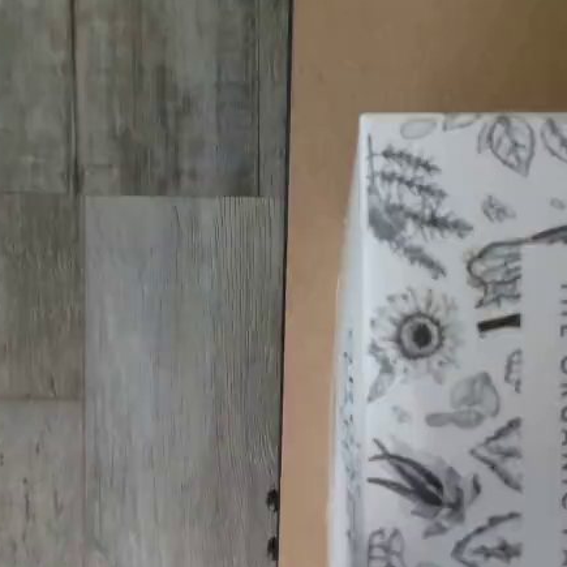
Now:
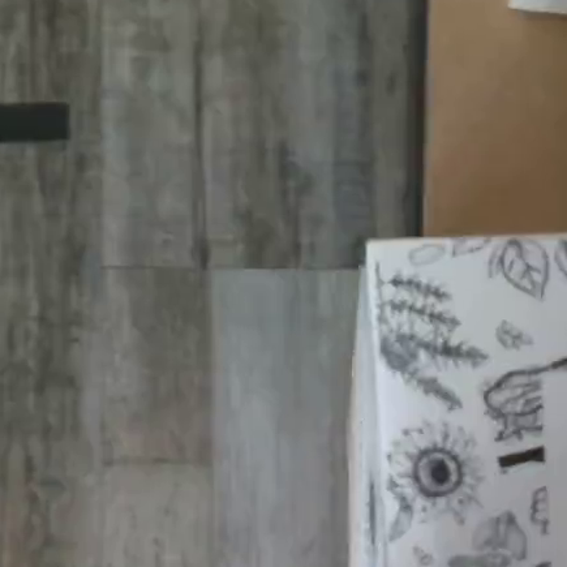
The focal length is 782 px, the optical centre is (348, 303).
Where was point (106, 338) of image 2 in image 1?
out of view
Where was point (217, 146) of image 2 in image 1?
[91, 65]
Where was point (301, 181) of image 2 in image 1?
[181, 103]
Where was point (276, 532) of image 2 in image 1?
[154, 471]
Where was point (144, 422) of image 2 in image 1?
[12, 356]
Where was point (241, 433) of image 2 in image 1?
[117, 368]
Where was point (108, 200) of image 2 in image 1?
out of view
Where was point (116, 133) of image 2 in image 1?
out of view
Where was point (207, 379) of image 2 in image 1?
[81, 311]
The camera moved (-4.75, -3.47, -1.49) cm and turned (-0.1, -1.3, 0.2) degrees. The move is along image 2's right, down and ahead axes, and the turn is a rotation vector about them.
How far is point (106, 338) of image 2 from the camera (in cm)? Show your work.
Same point in image 1: out of view, so can't triangulate
Depth by eye ≈ 39.0 cm
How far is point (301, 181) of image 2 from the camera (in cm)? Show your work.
Same point in image 1: (181, 103)
Lens distortion: small
Corrected for the turn = (181, 103) rotated by (0.1, 1.3, -0.2) degrees = (199, 103)
Shift in x = 199 - 301 = -102 px
Pixels from centre = 199 - 348 = -149 px
Depth = (focal length × move right - pixels from centre × move ahead) / shift = (782 × (-4.75) - (-149) × (-1.49)) / (-102) = (-3714.5 - 222.01) / (-102) = -3936.51 / (-102) = 38.6 cm
